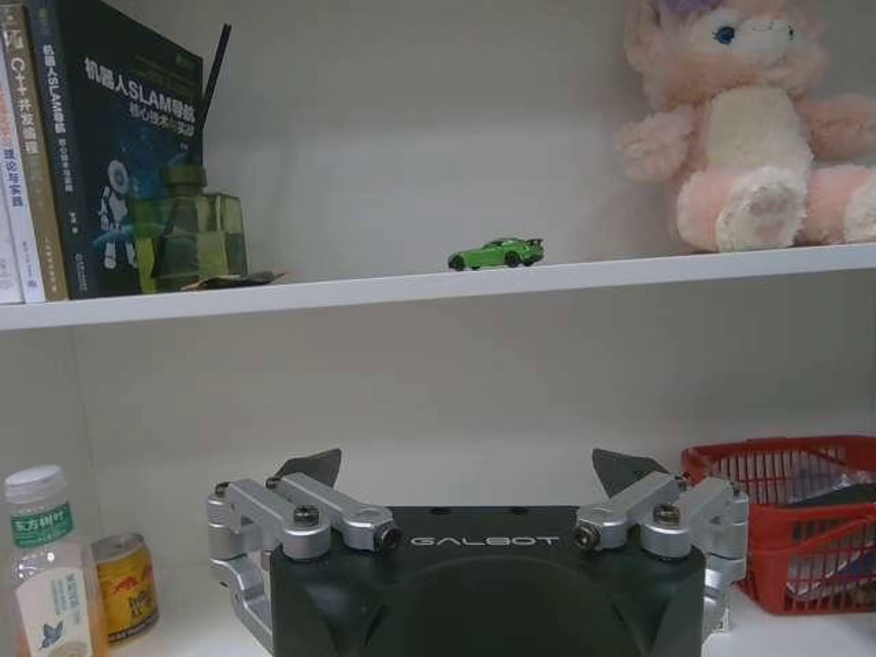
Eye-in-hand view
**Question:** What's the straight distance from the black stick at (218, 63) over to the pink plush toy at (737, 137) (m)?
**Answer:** 0.49 m

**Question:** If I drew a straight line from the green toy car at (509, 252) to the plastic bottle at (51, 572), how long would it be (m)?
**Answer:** 0.46 m

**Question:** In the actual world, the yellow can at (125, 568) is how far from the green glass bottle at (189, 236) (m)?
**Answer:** 0.33 m

